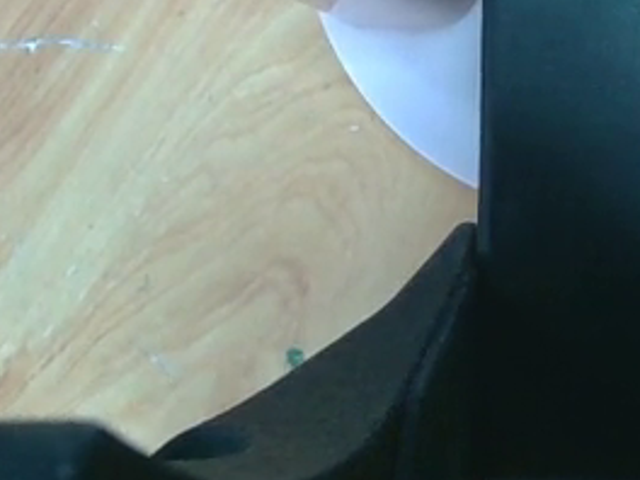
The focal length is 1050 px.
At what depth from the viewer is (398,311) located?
0.114 meters

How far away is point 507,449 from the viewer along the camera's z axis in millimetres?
126

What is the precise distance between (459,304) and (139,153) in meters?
0.115

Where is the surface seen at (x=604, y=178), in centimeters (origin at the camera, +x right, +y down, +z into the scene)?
(3.3, -0.7, 11.9)

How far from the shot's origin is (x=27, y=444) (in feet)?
0.139

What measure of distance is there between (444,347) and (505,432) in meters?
0.027

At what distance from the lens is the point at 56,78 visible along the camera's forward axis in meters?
0.220

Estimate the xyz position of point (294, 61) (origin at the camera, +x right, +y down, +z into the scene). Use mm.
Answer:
(-4, -34, 207)

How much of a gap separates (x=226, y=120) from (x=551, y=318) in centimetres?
10.4

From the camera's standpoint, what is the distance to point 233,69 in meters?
0.210

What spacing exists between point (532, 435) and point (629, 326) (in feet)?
0.057

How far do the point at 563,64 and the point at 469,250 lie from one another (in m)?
0.027

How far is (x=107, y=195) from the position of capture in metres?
0.219

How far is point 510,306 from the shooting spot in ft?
0.406

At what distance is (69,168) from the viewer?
22.1 centimetres

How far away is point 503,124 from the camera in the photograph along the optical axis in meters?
0.121

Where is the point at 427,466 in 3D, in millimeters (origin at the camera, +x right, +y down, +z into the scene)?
(10, 20, 95)
